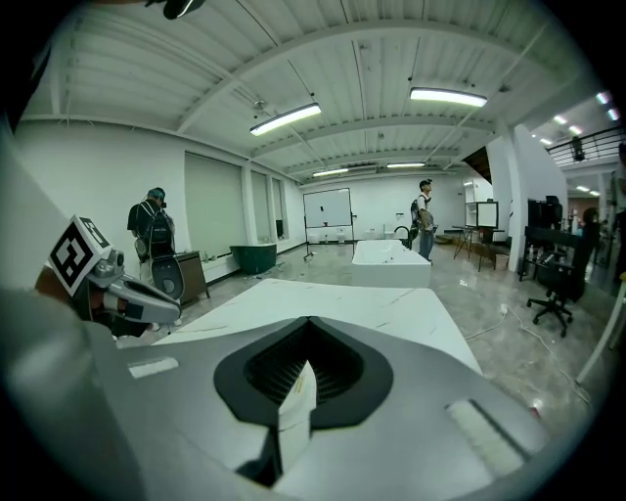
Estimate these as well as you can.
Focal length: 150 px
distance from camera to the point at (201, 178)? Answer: Roughly 96.1 inches.
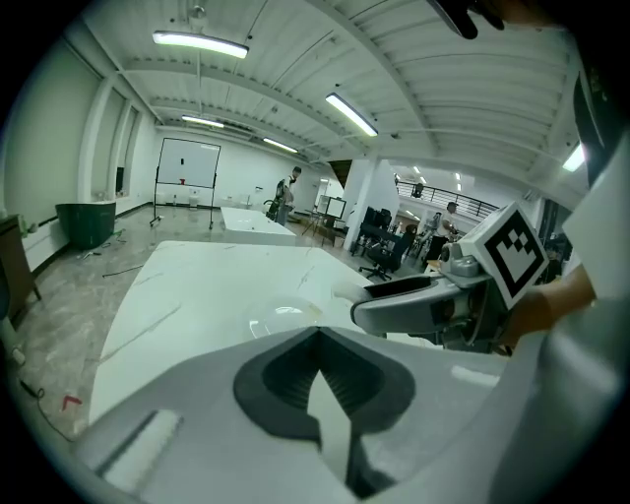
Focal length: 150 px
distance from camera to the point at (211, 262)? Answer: Roughly 15.3 inches.
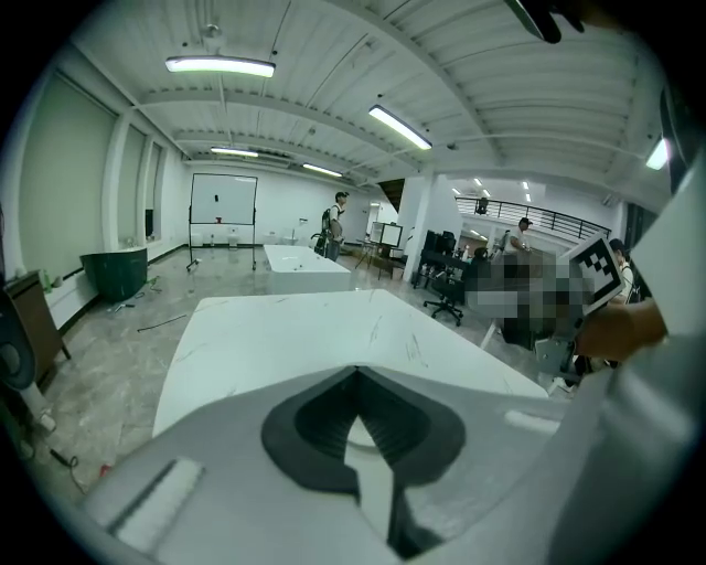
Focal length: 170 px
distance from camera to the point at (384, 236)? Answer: Roughly 135.6 inches.
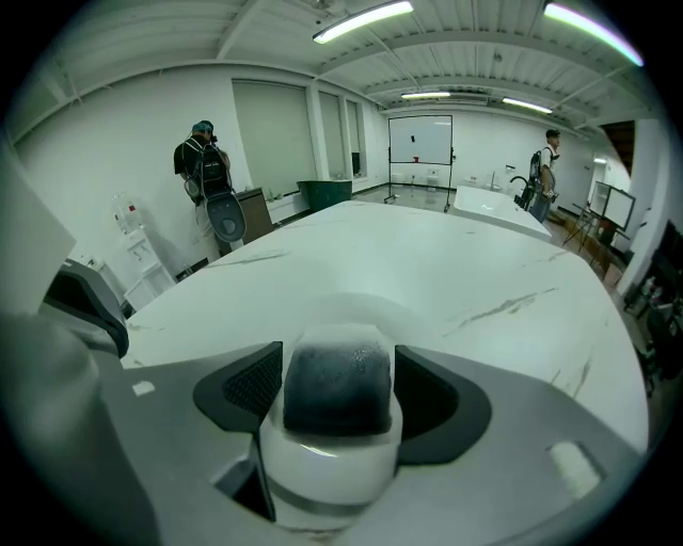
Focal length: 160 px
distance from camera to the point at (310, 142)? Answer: Roughly 112.7 inches.
